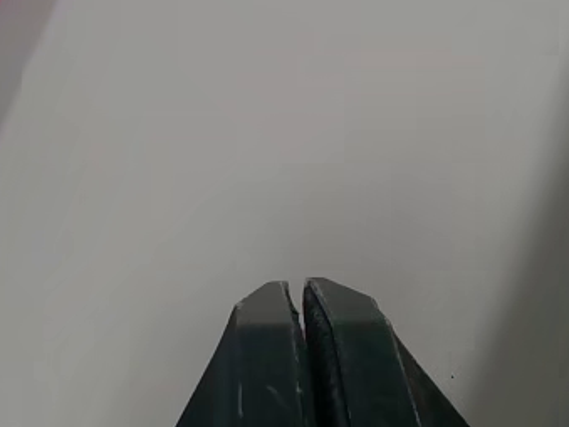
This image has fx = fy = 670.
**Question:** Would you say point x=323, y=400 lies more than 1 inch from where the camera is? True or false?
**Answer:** true

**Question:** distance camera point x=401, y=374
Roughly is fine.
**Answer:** approx. 3 inches

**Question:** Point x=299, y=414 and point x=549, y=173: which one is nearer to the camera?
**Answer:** point x=299, y=414

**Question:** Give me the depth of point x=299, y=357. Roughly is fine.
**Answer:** approx. 3 inches

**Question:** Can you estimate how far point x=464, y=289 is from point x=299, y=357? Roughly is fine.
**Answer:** approx. 3 inches

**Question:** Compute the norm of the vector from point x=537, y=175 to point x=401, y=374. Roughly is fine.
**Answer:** approx. 4 inches

